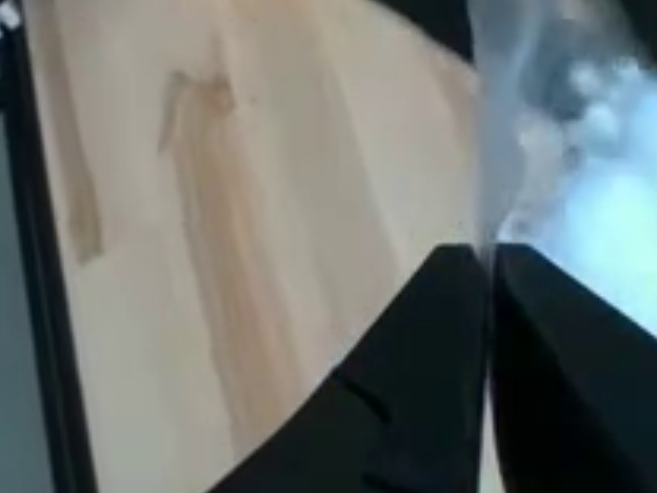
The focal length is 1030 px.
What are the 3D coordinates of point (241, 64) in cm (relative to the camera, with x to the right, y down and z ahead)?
(-3.3, -7.0, 39.5)

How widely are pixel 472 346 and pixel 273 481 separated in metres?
0.02

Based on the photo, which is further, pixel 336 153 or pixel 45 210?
pixel 45 210

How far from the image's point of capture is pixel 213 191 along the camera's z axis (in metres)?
0.39

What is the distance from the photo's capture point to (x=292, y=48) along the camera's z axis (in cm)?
38.2

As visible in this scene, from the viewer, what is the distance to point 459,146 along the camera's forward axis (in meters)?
0.34

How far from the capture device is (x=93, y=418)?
399 mm

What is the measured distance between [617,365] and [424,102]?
0.902 feet

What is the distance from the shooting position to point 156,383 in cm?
38.5

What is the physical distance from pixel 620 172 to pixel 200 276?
0.26 meters

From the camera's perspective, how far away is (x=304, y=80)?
1.234ft

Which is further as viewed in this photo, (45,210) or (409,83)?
(45,210)

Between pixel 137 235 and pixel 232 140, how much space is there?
0.05 metres

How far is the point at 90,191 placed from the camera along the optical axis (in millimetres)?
425

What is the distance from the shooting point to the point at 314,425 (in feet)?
0.23

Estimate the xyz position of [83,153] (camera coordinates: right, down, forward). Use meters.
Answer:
(-0.100, -0.039, 0.432)

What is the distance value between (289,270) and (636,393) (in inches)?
11.51

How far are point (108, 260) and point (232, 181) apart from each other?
0.206 feet

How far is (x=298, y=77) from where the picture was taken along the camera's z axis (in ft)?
1.24

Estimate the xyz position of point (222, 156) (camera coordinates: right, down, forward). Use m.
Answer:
(-0.039, -0.034, 0.390)
